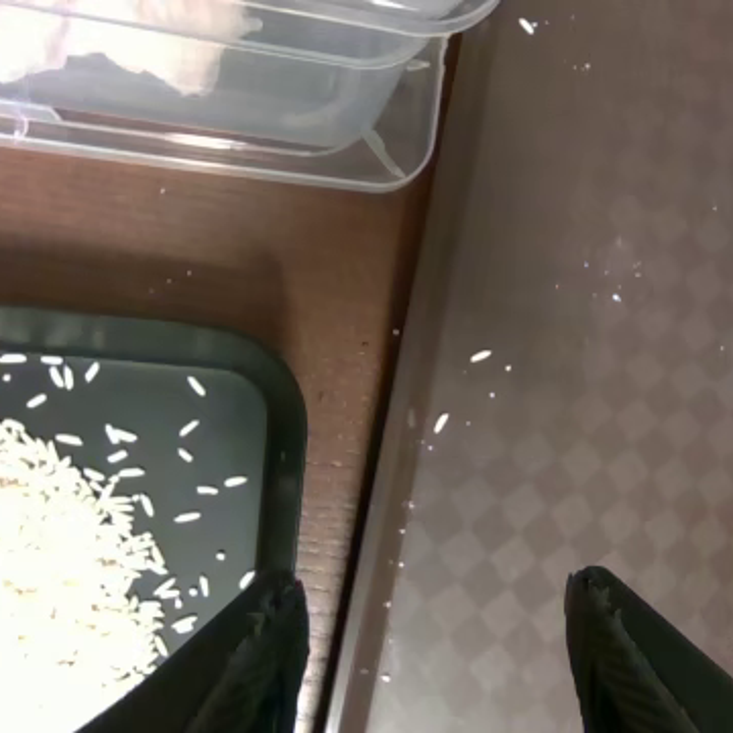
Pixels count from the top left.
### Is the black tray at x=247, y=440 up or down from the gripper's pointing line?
down

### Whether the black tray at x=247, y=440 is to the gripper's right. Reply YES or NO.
NO

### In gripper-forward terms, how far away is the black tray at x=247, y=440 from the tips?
~9.8cm

